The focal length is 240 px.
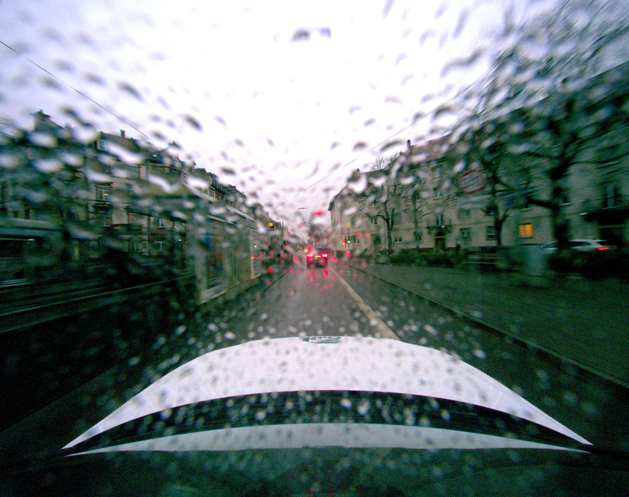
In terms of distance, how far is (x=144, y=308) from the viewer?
3.27 m

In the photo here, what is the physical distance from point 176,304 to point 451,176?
6.51 m

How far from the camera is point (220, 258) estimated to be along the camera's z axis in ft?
19.4

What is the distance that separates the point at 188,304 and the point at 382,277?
8.82 meters

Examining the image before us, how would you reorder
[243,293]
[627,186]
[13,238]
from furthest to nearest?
[627,186] → [13,238] → [243,293]

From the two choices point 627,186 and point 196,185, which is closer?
point 196,185

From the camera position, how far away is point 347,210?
4045 centimetres

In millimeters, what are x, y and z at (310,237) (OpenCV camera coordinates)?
(-2447, -2818, 68632)

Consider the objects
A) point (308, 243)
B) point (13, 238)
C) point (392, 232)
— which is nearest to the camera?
point (13, 238)

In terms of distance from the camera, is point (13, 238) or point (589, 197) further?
point (589, 197)

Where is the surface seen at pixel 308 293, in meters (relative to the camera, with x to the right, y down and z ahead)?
(-0.36, 1.54, 7.98)

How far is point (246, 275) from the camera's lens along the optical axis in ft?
26.7

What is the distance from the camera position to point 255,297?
727 centimetres

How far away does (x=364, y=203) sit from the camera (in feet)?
129

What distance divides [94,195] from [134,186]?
39.4 meters

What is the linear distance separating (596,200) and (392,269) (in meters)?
23.1

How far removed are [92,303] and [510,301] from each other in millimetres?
7903

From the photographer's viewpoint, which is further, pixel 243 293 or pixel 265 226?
pixel 265 226

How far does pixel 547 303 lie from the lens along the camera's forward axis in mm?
5245

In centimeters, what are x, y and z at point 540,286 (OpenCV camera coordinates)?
(658, 115, 700)

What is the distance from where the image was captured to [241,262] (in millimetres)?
8121

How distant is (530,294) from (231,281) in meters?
8.73

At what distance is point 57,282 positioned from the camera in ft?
35.9
